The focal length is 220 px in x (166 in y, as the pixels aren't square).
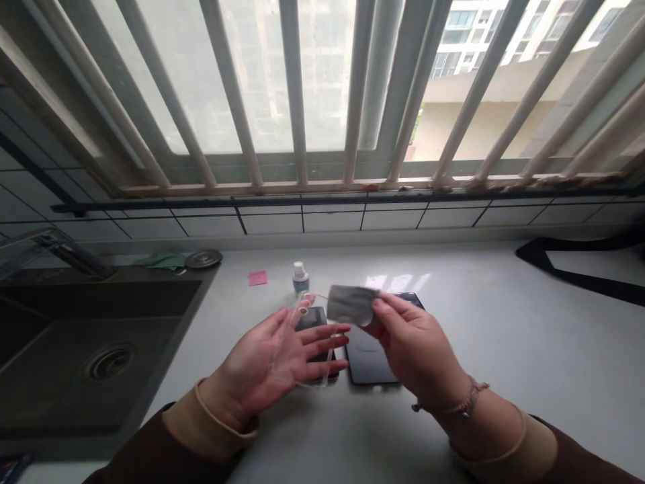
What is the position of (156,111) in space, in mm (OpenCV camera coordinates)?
(-3417, -3582, 4299)

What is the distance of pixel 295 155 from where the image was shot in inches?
16.64

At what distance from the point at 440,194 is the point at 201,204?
54.4 cm

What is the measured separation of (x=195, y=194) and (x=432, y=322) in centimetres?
52.6

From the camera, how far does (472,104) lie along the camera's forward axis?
38.3 cm

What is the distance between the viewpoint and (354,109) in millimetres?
373

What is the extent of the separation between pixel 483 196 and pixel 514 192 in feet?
0.214

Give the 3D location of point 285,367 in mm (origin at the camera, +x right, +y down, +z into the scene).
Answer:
(-46, 204, 260)

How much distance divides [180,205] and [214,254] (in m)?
0.173

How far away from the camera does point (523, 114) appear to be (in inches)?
15.73

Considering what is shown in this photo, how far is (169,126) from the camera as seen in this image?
5.363m

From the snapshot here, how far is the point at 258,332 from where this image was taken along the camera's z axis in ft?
0.827

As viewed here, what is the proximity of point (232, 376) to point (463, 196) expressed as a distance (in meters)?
0.607

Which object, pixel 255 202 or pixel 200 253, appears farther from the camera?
pixel 200 253

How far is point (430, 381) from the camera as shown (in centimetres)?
21.6

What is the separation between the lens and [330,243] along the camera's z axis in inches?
22.99

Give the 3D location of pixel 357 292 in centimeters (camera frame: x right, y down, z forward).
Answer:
(4.6, 8.9, 28.9)

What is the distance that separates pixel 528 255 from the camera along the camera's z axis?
21.66 inches

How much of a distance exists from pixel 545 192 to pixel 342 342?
62.8 centimetres
